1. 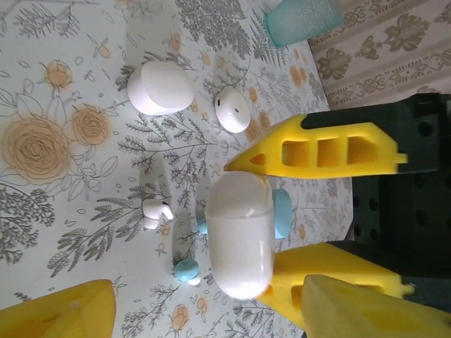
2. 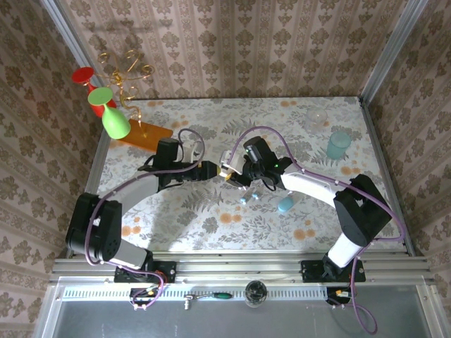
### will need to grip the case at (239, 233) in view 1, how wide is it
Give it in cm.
Approx. 2.3 cm

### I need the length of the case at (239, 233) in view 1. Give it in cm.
Approx. 4.3 cm

